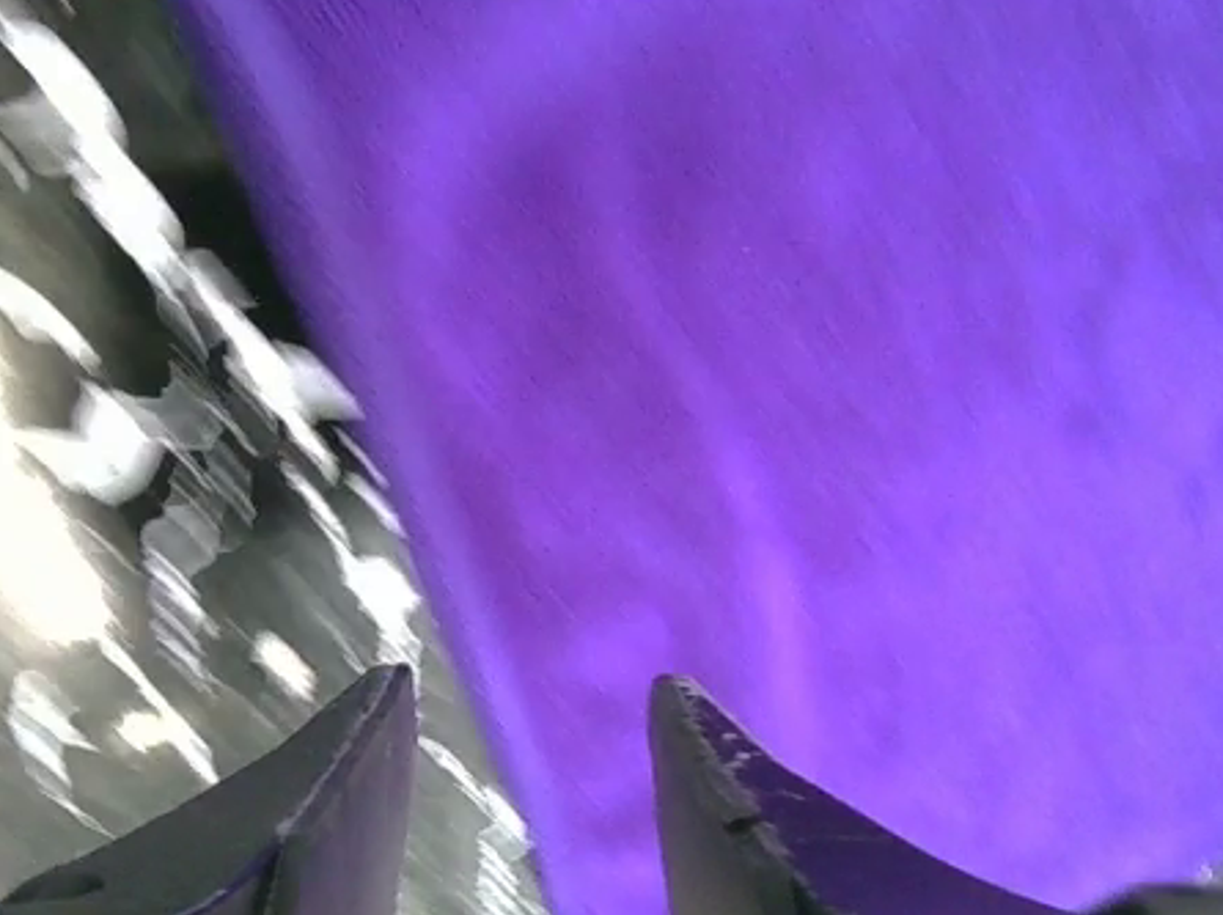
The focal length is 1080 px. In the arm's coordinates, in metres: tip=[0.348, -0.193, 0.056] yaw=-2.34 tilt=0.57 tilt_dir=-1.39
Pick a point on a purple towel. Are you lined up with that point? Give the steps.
Purple towel: at (861, 306)
Spot straight below the gripper: (446, 578)
Offset right in the picture ≈ 0.076 m
Offset up in the picture ≈ 0.045 m
Picture right, in the arm's axes = (cos(yaw), sin(yaw)) = (cos(-2.34), sin(-2.34)) = (-0.696, -0.718)
Picture up, in the arm's axes = (-sin(yaw), cos(yaw)) = (0.718, -0.696)
Move = offset right · picture right + offset up · picture up = 0.076 · (-0.696, -0.718) + 0.045 · (0.718, -0.696) = (-0.021, -0.086) m
New position = tip + move = (0.348, -0.193) + (-0.021, -0.086) = (0.327, -0.279) m
Length of the move = √((-0.021)² + (-0.086)²) = 0.089 m
Lined up (within 0.02 m)? 0.089 ≥ 0.02, so no
